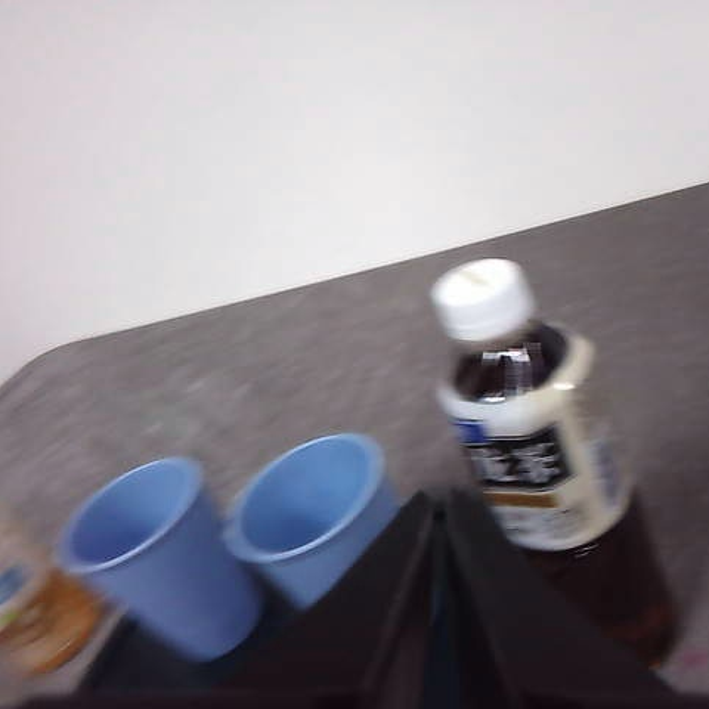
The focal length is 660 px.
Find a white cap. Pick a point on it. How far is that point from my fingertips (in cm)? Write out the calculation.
Where the fingertips would meet: at (440, 511), depth ≈ 12.3 cm
White cap: at (480, 299), depth ≈ 23.5 cm
Ahead = object depth − fingertip depth = 23.5 − 12.3 = 11.2 cm
Right of the fingertips ≈ 1.5 cm
Down from the fingertips ≈ -4.8 cm
Straight-line distance = √(ahead² + right² + down²) = √(11.2² + 1.5² + (-4.8)²) = 12.3 cm
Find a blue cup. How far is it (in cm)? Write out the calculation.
Pixel: (182, 579)
Edge pixels: (98, 492), (260, 610)
Size in pixels = √((260 − 98)² + (610 − 492)²) = 200 px
Physical size ≈ 12.2 cm
Distance from the camera = focal length × physical size ÷ size in pixels = 660 × 12.2 ÷ 200 = 40.3 cm
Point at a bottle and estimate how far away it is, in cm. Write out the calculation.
Pixel: (520, 398)
Edge pixels: (482, 487), (611, 447)
Size in pixels = √((611 − 482)² + (487 − 447)²) = 135 px
Physical size ≈ 5.3 cm
Distance from the camera = focal length × physical size ÷ size in pixels = 660 × 5.3 ÷ 135 = 25.9 cm
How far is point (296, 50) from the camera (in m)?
0.69
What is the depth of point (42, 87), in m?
0.76
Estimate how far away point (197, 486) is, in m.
0.38
